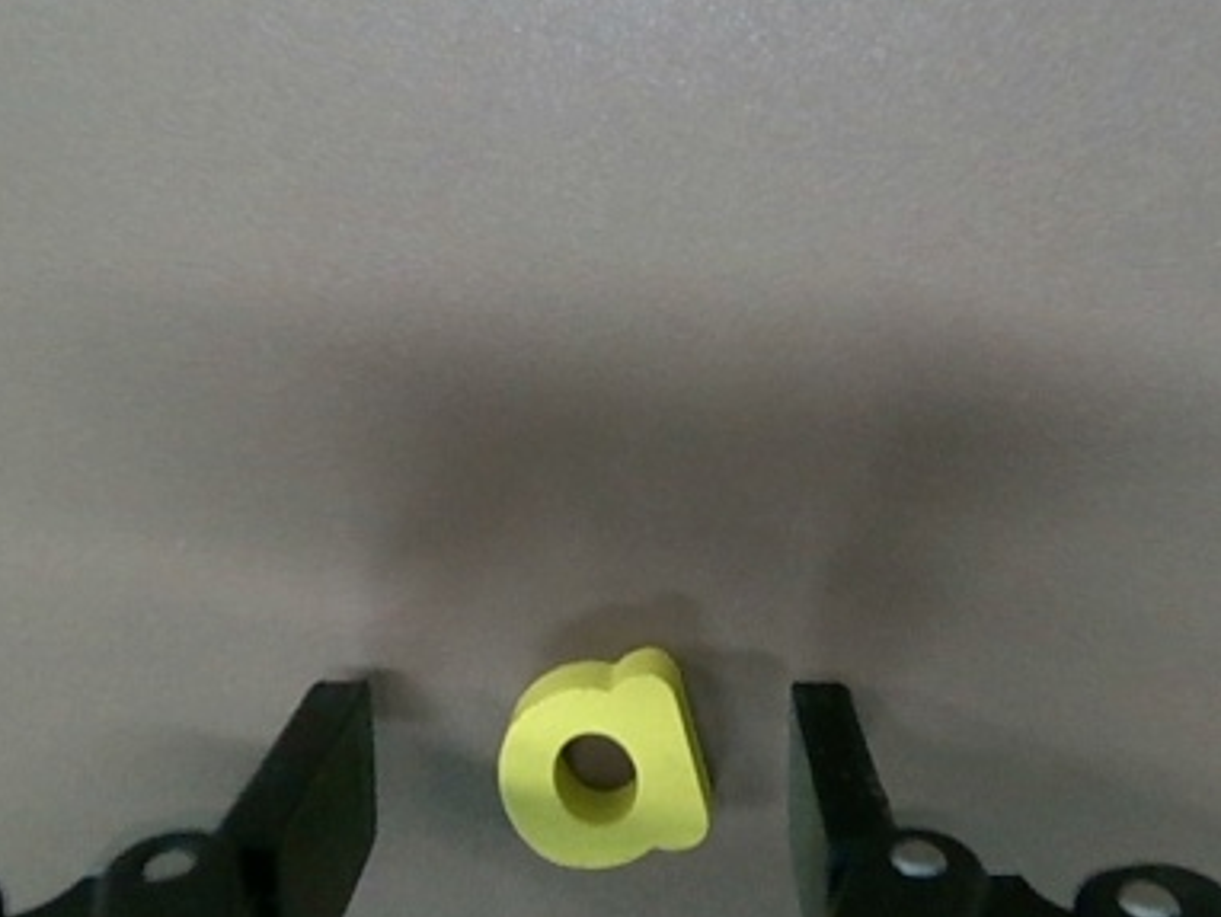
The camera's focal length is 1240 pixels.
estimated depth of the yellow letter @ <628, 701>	0.155 m
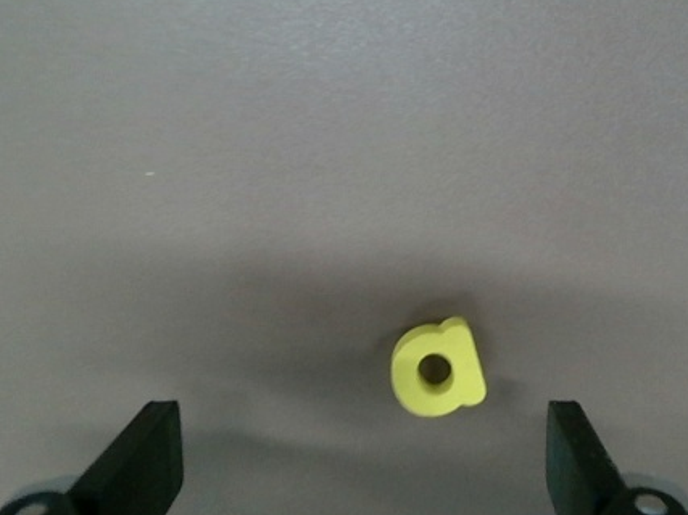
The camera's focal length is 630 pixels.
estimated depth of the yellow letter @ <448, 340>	0.177 m
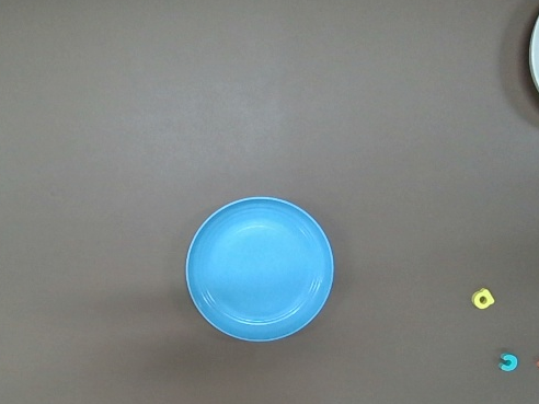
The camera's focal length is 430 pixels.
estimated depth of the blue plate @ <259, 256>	0.585 m
